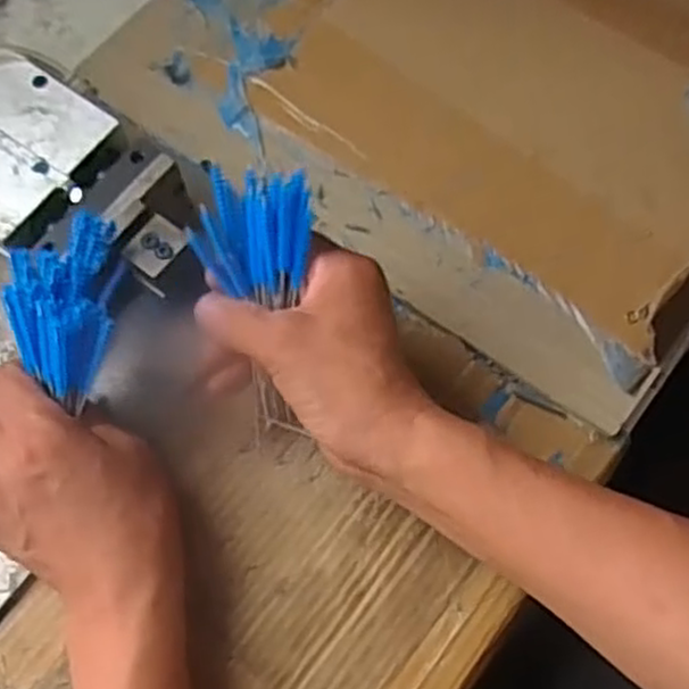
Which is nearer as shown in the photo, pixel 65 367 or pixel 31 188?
pixel 65 367

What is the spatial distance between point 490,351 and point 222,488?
0.558ft

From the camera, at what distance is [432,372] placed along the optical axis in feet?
1.496

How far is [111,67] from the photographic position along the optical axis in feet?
1.826

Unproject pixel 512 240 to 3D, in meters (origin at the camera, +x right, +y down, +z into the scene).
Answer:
(0.101, -0.059, 0.494)

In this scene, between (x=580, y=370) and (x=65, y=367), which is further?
(x=580, y=370)

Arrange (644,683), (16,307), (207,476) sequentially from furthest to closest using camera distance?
1. (207,476)
2. (16,307)
3. (644,683)

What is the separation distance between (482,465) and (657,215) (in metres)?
0.243

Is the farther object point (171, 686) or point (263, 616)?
point (263, 616)

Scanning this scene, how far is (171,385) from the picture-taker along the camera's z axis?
1.517ft

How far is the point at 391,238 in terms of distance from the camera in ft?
1.625

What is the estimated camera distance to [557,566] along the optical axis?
1.079 feet

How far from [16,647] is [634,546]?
1.011 ft

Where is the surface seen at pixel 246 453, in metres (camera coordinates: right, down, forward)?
(-0.054, 0.061, 0.440)

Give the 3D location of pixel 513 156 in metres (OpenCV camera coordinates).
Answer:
(0.105, -0.112, 0.517)

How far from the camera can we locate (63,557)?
0.367 meters

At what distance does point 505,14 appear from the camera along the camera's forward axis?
56.2cm

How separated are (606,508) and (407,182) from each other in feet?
0.849

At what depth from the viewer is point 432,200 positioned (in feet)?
1.669

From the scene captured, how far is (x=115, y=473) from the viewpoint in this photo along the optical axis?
0.368 meters

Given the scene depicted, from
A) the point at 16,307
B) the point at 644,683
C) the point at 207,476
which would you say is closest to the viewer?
the point at 644,683

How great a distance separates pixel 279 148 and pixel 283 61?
0.067 meters

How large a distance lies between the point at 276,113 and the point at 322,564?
0.941ft
